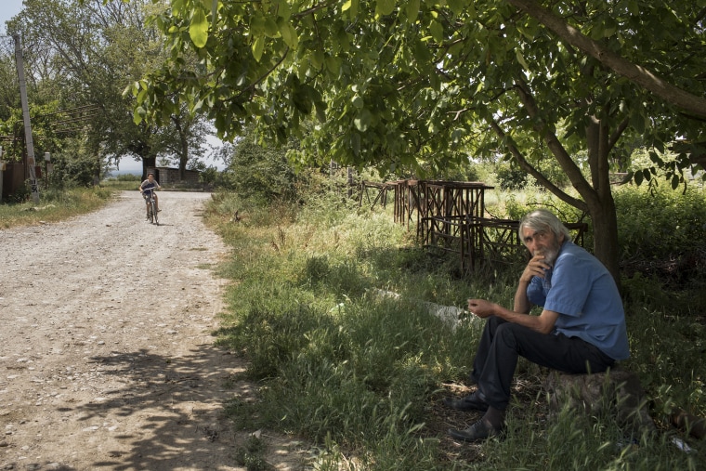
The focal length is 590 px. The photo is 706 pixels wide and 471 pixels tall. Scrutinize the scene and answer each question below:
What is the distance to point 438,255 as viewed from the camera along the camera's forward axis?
9.98 meters

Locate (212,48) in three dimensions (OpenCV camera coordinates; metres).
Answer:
(-1.22, -1.61, 5.06)

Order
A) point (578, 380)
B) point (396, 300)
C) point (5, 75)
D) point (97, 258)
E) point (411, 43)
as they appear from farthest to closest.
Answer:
point (5, 75) → point (97, 258) → point (396, 300) → point (411, 43) → point (578, 380)

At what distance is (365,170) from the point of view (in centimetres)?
1673

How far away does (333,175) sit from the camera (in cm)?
1734

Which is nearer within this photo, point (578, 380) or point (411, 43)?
point (578, 380)

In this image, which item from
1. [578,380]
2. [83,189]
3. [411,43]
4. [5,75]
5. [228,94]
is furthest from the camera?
[5,75]

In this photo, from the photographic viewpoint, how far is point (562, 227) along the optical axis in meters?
4.08

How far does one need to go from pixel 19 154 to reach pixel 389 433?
1190 inches

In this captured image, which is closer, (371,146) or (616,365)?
(616,365)

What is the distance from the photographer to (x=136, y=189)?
44375 millimetres

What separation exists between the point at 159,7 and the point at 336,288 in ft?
71.9

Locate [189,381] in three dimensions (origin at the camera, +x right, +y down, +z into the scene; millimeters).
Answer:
(-1445, 1286, 5160)

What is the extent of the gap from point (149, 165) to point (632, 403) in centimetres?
4975

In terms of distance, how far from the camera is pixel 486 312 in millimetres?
4082

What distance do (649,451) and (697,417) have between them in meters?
0.73

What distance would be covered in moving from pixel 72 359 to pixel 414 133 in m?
4.47

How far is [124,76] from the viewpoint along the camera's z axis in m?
42.1

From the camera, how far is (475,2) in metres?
6.25

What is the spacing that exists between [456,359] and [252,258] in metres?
6.11

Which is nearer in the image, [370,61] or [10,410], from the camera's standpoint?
[10,410]

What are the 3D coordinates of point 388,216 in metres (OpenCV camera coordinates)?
(0.95, -0.49, 15.59)

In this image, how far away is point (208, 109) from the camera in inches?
193
